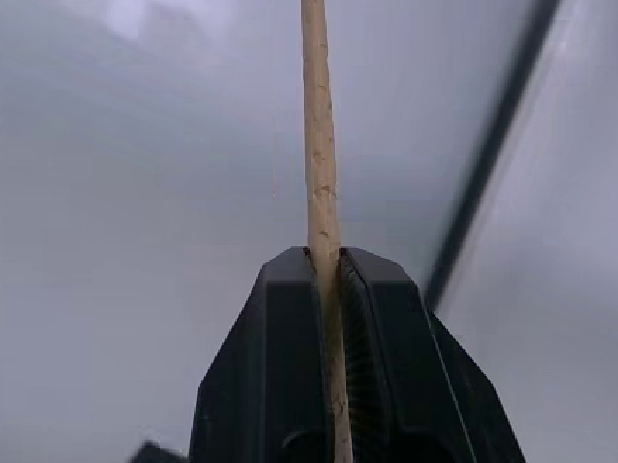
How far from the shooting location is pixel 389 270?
3.28 inches

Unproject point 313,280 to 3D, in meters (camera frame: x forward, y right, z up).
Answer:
(0.078, 0.000, -0.007)

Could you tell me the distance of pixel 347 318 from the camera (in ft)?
0.277

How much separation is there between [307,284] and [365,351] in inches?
0.46

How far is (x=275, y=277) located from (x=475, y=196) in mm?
938

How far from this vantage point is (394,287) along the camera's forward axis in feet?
0.258

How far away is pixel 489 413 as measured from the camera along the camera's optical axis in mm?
66

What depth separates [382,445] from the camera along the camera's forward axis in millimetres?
64

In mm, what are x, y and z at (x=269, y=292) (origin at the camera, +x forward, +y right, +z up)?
(75, -5, -8)

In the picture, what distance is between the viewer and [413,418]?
0.206 ft

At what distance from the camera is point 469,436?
0.205 ft

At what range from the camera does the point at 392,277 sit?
0.266ft

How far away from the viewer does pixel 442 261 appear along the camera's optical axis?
0.982 meters

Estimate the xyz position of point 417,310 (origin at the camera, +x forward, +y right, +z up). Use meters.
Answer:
(0.075, 0.014, -0.010)
